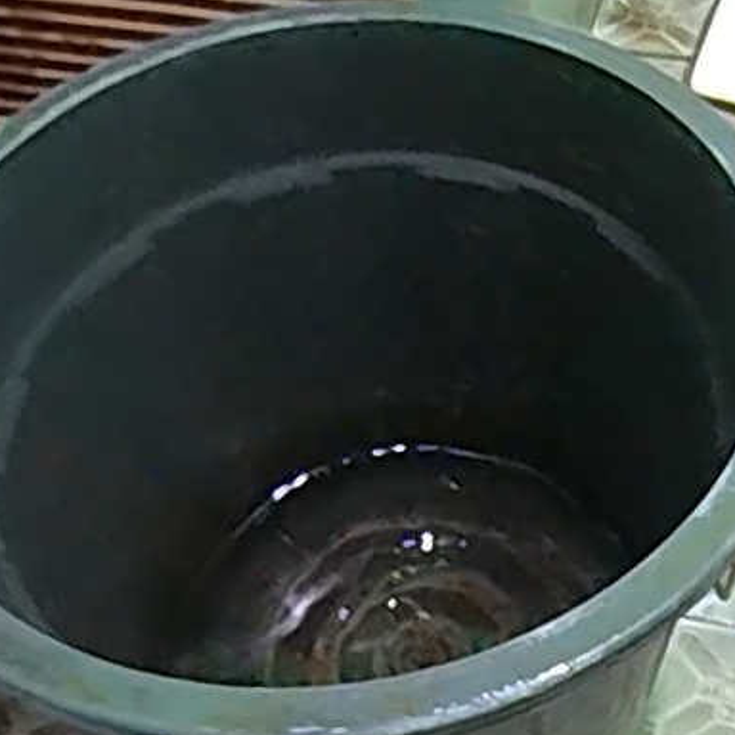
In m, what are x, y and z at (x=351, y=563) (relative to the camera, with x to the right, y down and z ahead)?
(-0.011, 0.137, 0.781)

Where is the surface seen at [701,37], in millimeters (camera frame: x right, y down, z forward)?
(272, -267, 924)

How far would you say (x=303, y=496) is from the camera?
2.604ft

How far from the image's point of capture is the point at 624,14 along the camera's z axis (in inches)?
37.73

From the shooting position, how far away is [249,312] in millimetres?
715

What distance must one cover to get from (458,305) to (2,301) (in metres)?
0.303

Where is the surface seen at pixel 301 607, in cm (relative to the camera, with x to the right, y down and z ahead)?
(-4.5, 16.5, 76.9)

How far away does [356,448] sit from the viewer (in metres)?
0.792

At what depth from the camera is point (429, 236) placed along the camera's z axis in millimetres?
736

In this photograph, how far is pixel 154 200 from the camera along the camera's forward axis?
0.623m

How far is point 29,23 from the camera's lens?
73.3 centimetres

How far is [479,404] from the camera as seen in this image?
793mm

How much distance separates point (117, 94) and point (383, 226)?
198 mm

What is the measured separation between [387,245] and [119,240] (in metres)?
0.181

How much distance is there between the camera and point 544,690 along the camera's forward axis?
348mm
